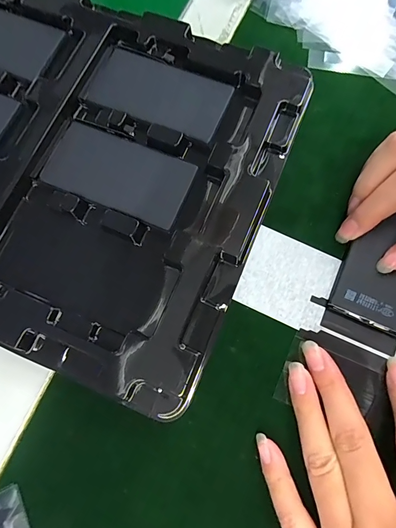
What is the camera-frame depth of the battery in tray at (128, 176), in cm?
19.6
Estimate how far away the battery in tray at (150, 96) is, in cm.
20.7
